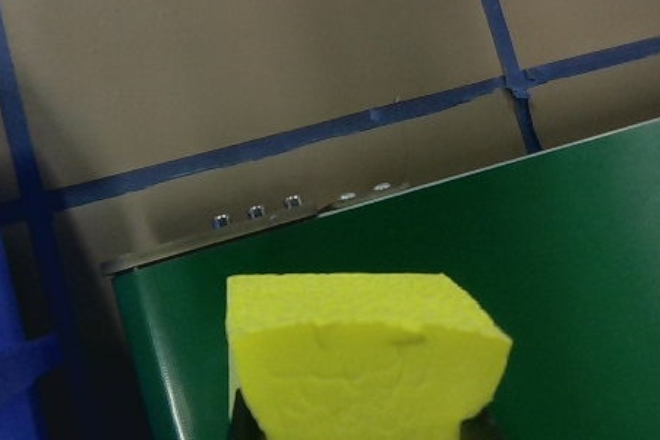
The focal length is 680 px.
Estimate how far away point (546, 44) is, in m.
0.355
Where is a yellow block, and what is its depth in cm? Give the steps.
Pixel: (362, 369)
Opposite edges: (248, 403), (486, 403)
Size in pixels = 486 − 248 = 238 px
Physical size ≈ 4.7 cm
Depth = focal length × physical size / size in pixels = 680 × 4.7 / 238 = 13.4 cm
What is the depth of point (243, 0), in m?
0.335
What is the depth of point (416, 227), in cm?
25.9
